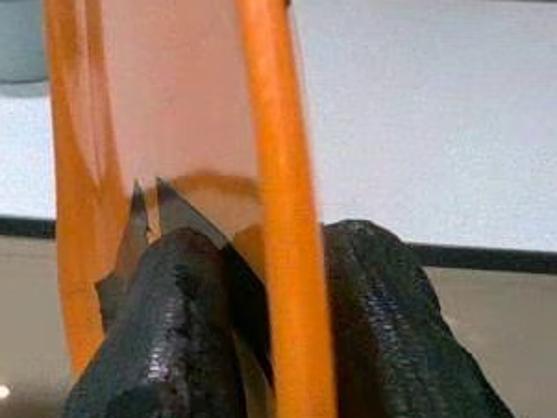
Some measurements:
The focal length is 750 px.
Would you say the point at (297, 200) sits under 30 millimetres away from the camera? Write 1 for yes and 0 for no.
0

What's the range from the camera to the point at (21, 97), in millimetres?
586 millimetres

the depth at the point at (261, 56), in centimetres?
6.3 centimetres

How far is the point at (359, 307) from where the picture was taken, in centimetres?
7.3 centimetres

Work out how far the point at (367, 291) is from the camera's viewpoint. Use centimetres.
7.5 centimetres

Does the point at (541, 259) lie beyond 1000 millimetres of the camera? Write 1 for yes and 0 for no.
0

